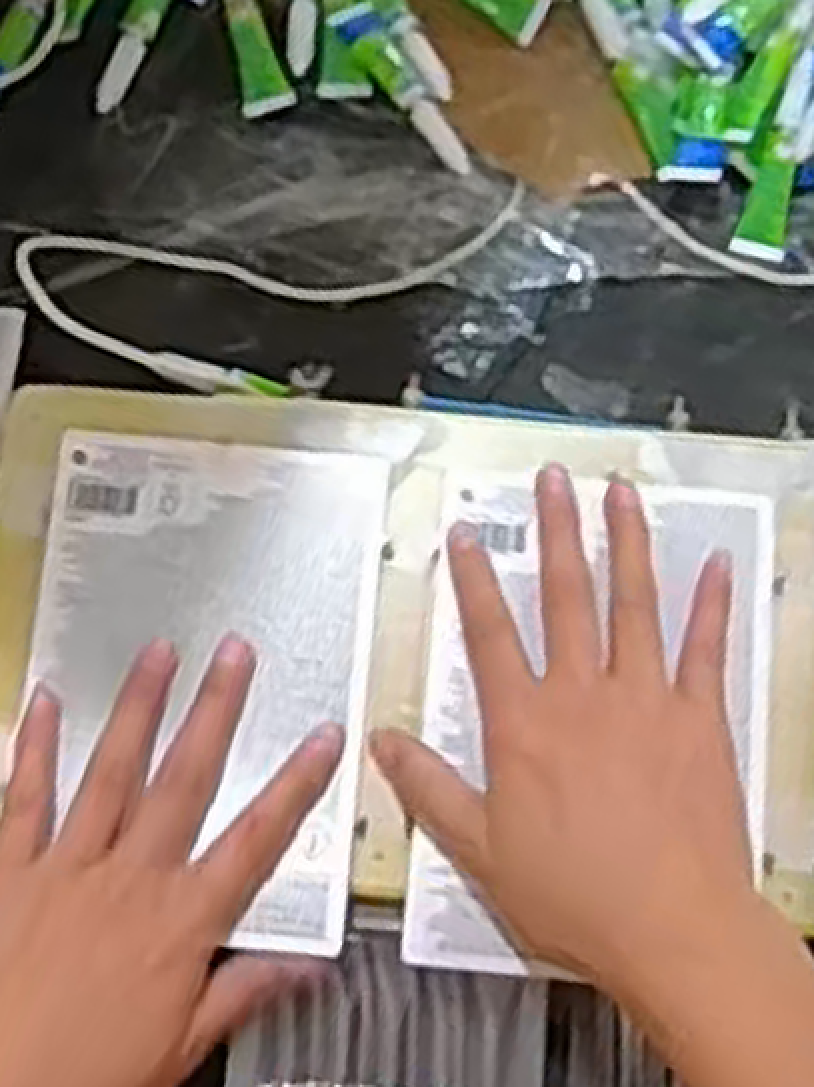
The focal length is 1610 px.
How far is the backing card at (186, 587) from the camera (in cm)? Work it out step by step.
Opposite edges: (231, 446), (231, 949)
True size ≈ 16.9 cm
Apparent size = 949 - 446 = 503 px
Depth = focal length * true size / apparent size = 1610 * 16.9 / 503 = 54.1 cm
